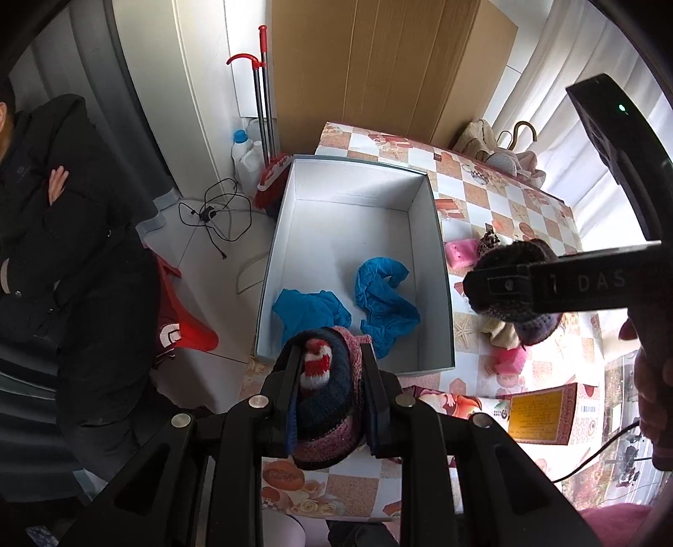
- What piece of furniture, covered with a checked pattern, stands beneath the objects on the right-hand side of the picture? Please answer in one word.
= Table
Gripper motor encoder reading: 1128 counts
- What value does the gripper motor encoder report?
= The gripper motor encoder reports 1128 counts.
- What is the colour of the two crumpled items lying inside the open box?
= The two crumpled items inside the open box are blue.
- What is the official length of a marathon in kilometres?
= About 42.195 kilometres
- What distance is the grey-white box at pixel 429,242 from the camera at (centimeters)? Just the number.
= 33.0
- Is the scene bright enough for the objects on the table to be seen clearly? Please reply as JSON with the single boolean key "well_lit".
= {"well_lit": true}
